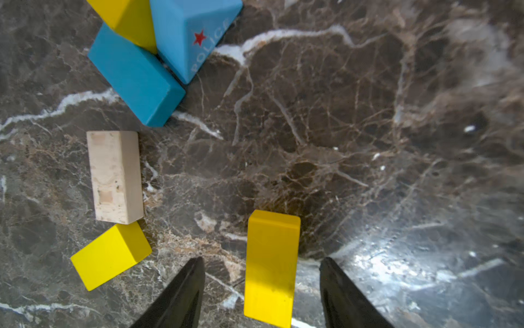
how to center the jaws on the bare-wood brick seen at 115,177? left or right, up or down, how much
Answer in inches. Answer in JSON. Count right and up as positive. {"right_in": -3.8, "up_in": 1.0}
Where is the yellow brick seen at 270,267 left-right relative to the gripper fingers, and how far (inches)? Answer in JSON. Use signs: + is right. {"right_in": 0.2}
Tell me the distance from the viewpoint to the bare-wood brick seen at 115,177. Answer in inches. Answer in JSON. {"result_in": 4.8}
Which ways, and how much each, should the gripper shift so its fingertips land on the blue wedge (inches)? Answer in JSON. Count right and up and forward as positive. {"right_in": -1.3, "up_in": 3.9, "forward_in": 1.9}
